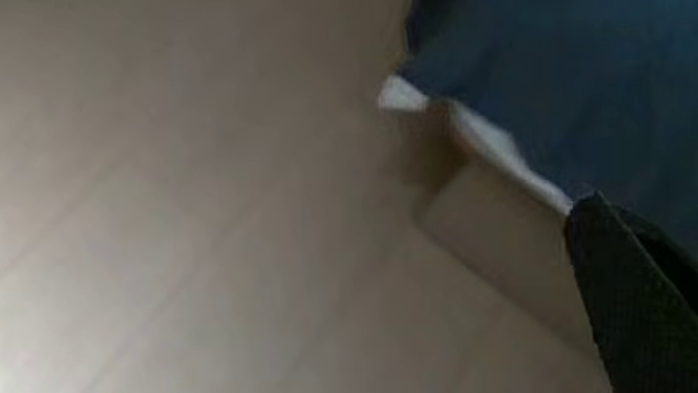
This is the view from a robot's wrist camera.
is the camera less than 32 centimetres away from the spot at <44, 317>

no

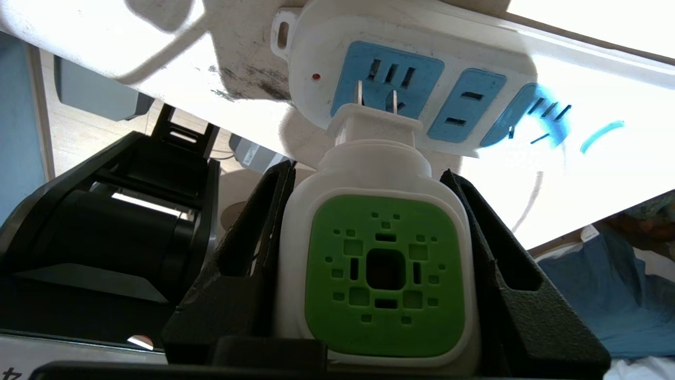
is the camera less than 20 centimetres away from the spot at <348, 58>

yes

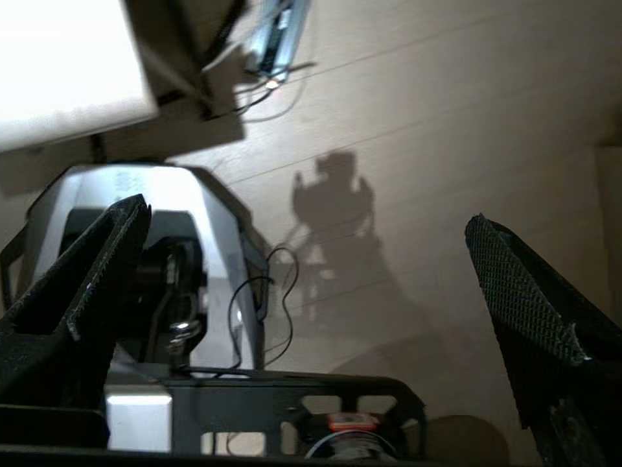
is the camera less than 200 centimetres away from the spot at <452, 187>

yes

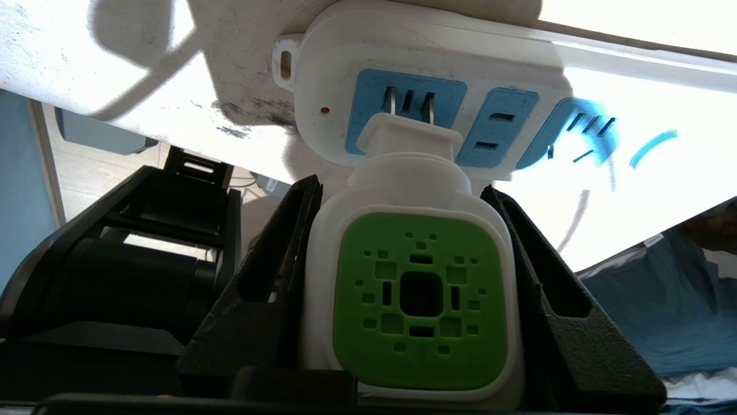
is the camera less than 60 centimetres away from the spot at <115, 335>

yes

